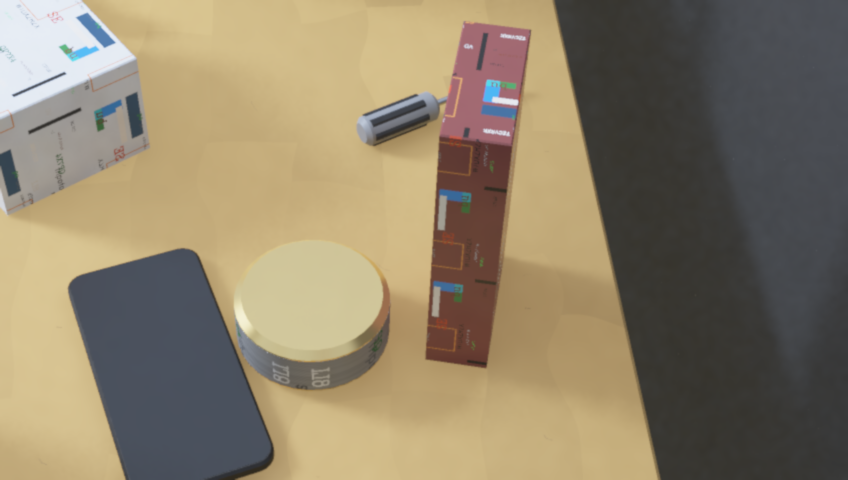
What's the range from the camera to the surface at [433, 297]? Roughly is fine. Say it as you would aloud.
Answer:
seventy-five centimetres
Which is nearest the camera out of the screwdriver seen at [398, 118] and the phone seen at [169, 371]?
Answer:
the phone
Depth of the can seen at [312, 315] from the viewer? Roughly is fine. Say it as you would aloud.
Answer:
seventy-seven centimetres
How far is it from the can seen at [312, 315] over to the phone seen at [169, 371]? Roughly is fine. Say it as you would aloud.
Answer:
eight centimetres
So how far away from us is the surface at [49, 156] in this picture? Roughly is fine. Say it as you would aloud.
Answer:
eighty-four centimetres
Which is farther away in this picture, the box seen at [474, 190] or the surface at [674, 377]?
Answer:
the surface at [674, 377]
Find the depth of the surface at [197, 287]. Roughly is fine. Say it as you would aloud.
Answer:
eighty-one centimetres
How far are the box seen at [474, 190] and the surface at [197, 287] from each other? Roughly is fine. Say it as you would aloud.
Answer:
twenty centimetres
